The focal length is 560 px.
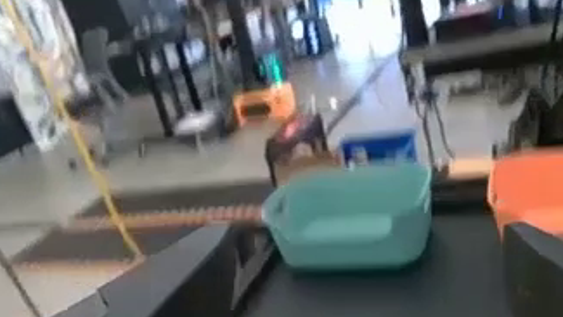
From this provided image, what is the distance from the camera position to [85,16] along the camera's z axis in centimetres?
461.1

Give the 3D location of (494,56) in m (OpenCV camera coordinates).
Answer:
(0.398, -0.190, 1.018)

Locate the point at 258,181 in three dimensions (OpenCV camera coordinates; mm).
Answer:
(-132, 141, 3541)

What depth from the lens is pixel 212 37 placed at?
182.28 inches

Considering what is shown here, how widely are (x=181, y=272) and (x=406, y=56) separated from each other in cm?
111.7

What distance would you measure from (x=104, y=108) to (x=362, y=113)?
2256 millimetres

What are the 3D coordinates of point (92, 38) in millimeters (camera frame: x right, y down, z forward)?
(-1512, -965, 4636)

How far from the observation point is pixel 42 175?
199.06 inches

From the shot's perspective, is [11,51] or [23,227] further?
[11,51]

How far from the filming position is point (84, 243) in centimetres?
332.4

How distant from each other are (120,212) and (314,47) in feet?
8.105

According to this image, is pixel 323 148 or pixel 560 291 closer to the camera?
pixel 560 291

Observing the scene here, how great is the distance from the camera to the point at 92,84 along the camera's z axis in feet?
15.403

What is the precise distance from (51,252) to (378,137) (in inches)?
78.78

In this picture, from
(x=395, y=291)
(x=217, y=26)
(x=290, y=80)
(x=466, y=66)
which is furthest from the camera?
(x=290, y=80)

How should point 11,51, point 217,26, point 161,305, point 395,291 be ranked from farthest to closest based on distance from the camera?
1. point 11,51
2. point 217,26
3. point 395,291
4. point 161,305

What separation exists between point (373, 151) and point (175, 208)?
1.349 metres

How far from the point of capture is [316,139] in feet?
9.728

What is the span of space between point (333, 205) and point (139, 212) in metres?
2.966

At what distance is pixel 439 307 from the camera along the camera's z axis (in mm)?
569

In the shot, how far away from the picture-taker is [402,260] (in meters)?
0.653

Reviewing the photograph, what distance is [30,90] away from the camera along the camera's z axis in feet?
18.599

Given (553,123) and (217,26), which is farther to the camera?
(217,26)
